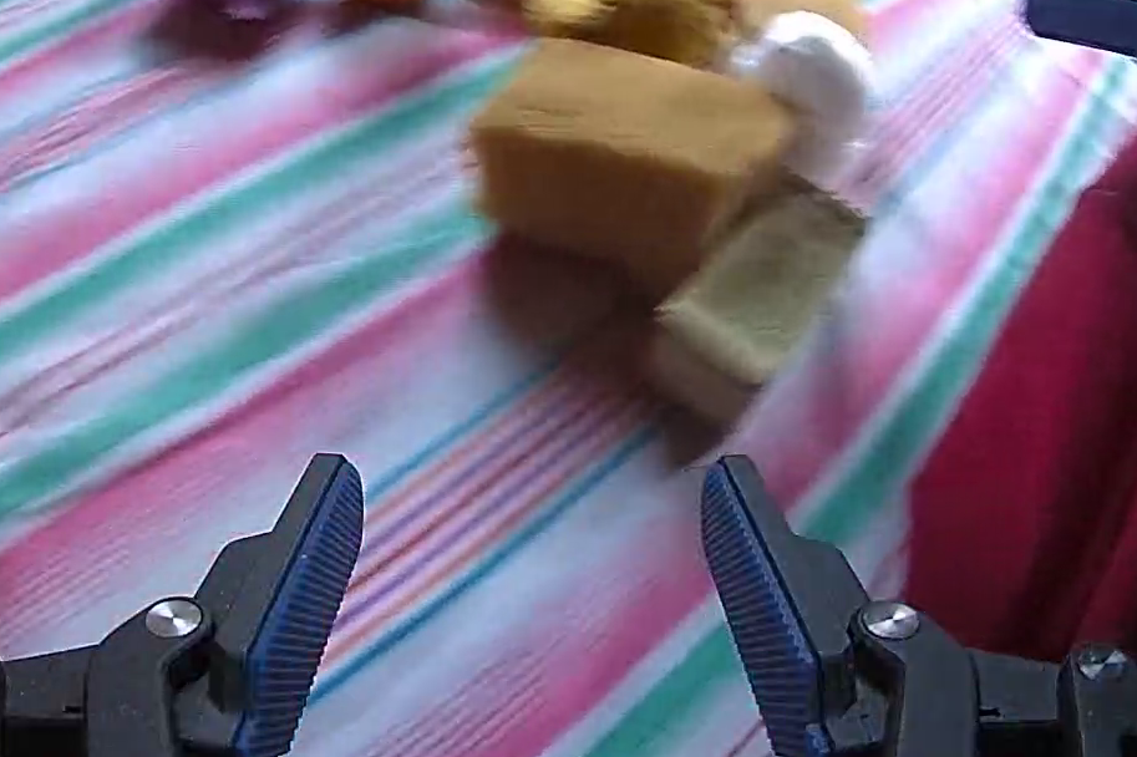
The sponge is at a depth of 18.7 centimetres.
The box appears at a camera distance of 18.6 centimetres.
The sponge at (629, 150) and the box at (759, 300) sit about 5.0 centimetres from each other.
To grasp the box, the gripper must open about 3.4 centimetres.
